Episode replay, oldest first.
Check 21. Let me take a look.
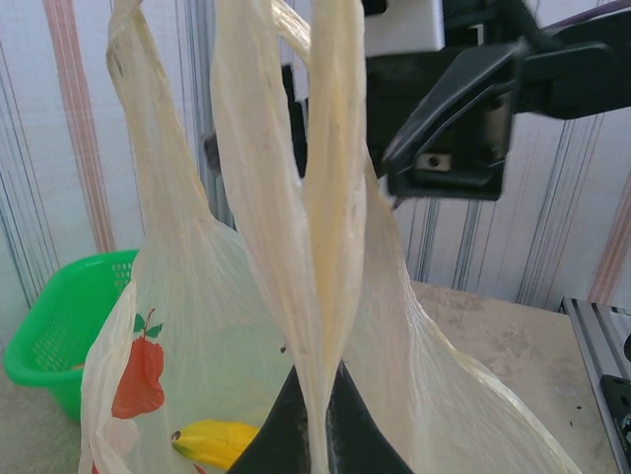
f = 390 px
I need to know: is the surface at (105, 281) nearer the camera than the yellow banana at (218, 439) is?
No.
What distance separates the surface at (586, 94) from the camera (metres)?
0.220 metres.
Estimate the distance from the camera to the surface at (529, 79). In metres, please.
0.223 metres.
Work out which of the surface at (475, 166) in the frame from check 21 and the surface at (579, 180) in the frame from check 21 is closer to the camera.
The surface at (475, 166) in the frame from check 21.
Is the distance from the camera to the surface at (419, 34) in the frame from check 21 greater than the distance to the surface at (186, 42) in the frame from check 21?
No.
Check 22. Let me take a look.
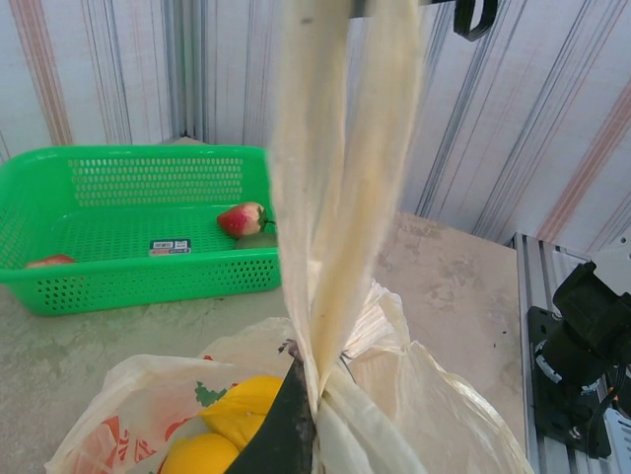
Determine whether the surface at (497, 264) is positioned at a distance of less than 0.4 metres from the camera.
No.
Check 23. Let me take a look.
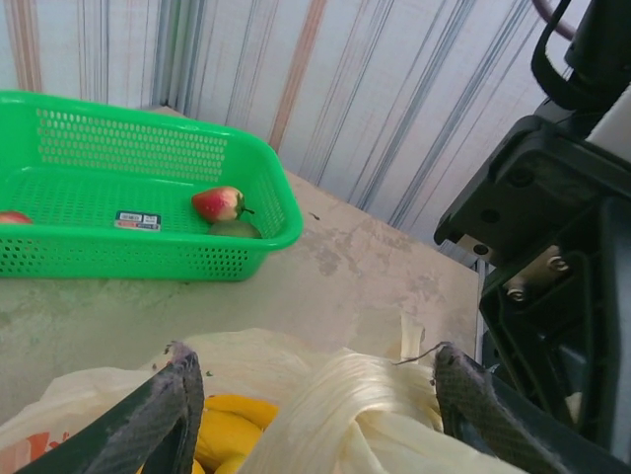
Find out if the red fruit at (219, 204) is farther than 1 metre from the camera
No.
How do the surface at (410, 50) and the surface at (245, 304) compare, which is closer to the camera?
The surface at (245, 304).
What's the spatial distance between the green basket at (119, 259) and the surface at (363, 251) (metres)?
0.371 metres.
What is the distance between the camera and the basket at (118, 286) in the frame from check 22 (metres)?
0.409 metres.
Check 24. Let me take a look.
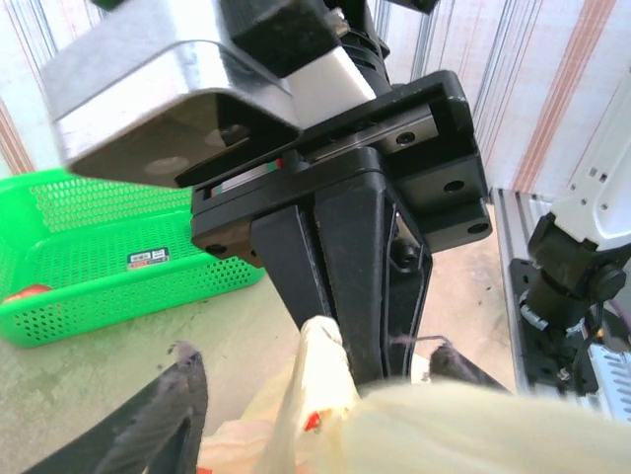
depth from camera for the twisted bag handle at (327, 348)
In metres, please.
0.104 metres.
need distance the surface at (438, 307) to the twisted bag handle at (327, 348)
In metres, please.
0.423 metres.
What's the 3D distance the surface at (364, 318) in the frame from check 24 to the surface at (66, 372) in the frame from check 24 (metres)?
0.420 metres.
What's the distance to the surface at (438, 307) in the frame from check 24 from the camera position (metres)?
0.491 metres.
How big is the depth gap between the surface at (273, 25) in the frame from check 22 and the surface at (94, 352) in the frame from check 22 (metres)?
0.307 metres.
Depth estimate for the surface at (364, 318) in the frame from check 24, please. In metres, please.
0.107 metres.
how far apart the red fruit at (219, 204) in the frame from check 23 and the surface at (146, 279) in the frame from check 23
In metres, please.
0.138 metres.
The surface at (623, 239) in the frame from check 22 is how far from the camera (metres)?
0.384 metres.
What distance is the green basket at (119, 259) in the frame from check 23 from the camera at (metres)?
0.394 metres.
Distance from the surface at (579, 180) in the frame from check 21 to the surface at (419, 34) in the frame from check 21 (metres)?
0.566 metres.
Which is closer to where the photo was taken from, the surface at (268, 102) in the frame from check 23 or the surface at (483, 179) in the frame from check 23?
The surface at (483, 179) in the frame from check 23.
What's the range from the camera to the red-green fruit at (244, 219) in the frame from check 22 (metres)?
0.544 metres.
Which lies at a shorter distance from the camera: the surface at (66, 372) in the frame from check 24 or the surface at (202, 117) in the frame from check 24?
The surface at (202, 117) in the frame from check 24.
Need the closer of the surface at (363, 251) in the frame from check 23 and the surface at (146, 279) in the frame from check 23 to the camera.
The surface at (146, 279) in the frame from check 23.
